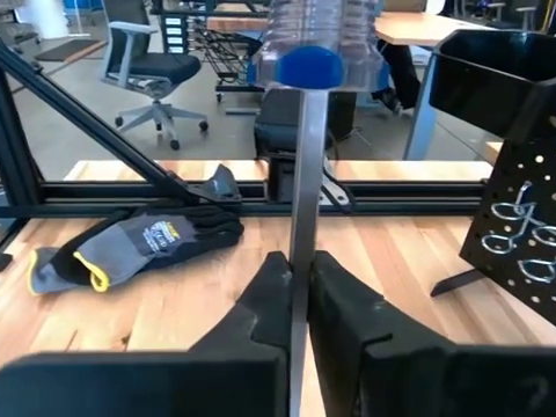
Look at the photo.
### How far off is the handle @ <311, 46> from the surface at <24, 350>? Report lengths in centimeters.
38.2

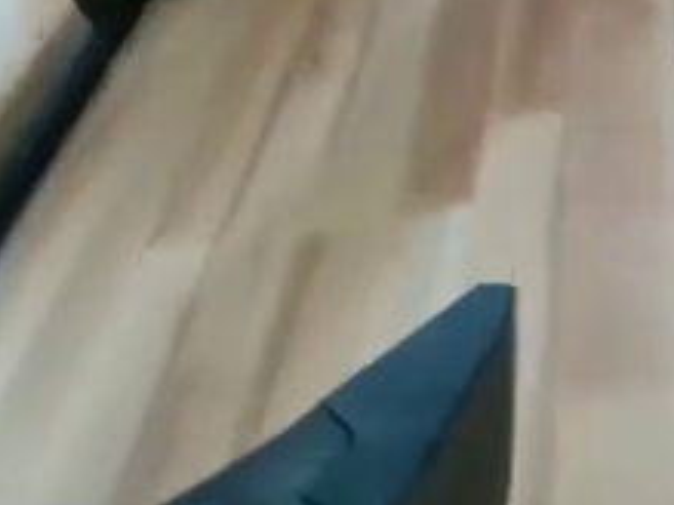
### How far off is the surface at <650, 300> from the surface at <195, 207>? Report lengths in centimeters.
25.9

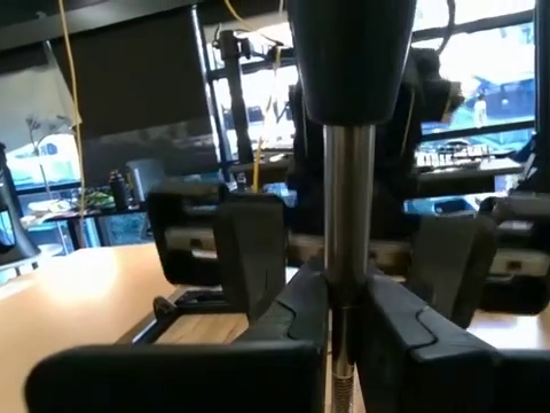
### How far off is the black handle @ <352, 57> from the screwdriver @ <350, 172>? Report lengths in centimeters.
2.1

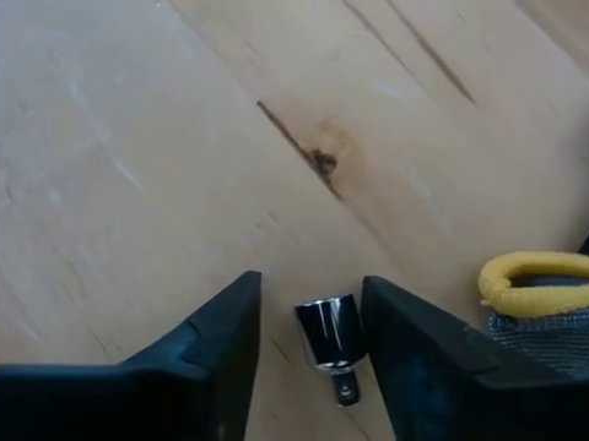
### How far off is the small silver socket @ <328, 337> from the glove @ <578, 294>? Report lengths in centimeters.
5.5

